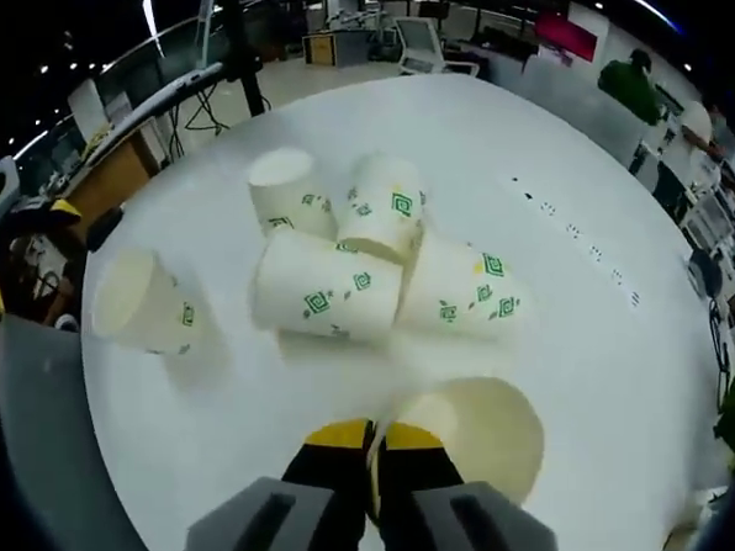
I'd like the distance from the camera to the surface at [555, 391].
Its depth is about 15.4 cm.
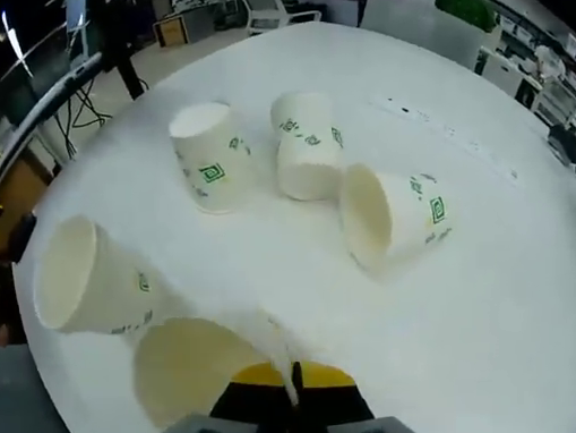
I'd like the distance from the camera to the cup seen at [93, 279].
Its depth is about 8.4 cm.
